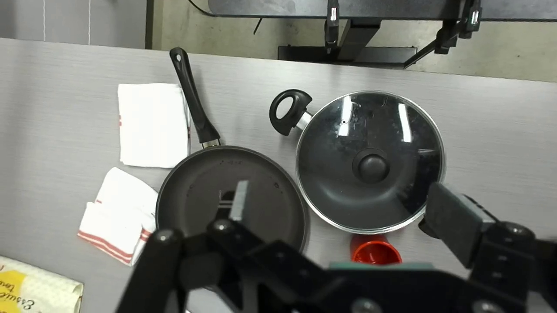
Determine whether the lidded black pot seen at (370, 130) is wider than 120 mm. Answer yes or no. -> Yes.
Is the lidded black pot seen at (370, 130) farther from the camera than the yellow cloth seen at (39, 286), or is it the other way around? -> yellow cloth
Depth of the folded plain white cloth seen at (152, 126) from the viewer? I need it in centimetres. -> 69.1
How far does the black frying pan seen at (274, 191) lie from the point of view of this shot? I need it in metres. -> 0.677
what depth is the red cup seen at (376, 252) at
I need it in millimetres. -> 635
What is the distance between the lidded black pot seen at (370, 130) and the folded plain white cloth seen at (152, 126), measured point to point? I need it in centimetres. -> 45.2
